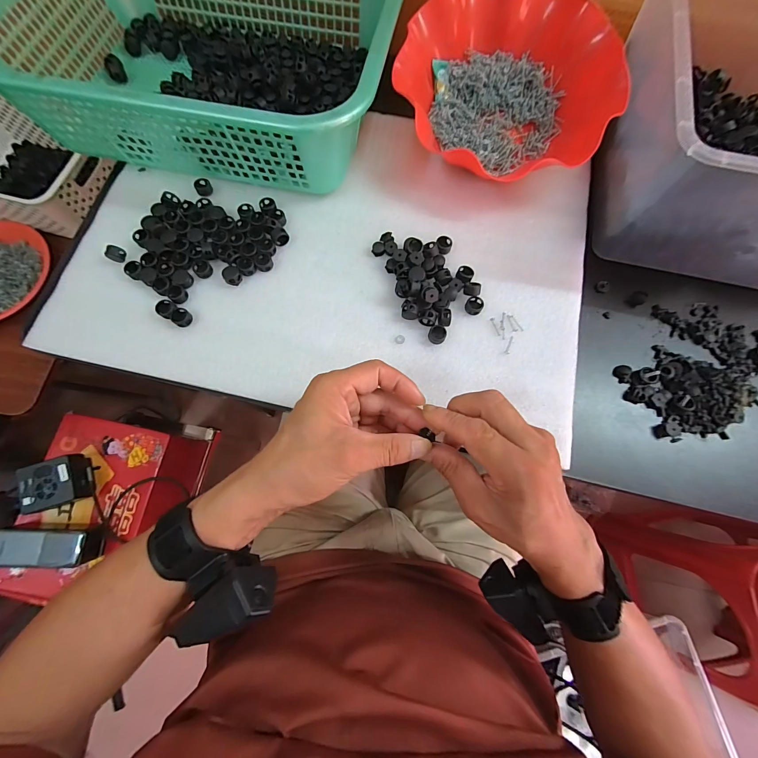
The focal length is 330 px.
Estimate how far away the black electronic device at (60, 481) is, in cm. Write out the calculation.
Endpoints: (16, 492), (93, 473)
Actual size ≈ 12.8 cm
Size in the image = √((93 − 16)² + (492 − 473)²) = 79 px
Distance = focal length × actual size ÷ size in the image = 330 × 12.8 ÷ 79 = 53.5 cm
